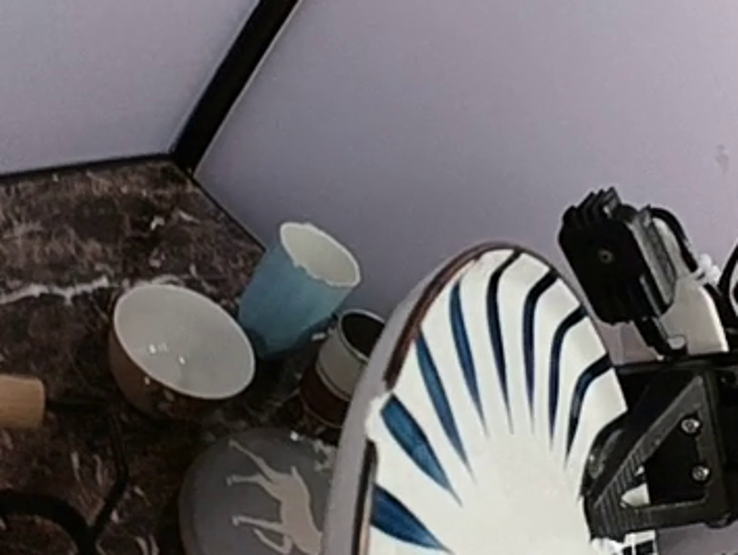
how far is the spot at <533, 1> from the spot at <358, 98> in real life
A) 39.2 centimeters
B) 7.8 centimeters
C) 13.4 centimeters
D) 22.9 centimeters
D) 22.9 centimeters

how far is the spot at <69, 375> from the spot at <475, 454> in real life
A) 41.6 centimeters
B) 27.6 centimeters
A) 41.6 centimeters

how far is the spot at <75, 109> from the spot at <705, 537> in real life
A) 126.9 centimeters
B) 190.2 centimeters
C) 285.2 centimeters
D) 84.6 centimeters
D) 84.6 centimeters

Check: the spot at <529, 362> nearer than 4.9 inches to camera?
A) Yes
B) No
B) No

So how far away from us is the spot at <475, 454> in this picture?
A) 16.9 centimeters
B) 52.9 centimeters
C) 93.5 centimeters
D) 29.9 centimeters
A) 16.9 centimeters

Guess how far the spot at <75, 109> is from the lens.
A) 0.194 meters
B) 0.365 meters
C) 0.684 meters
C) 0.684 meters

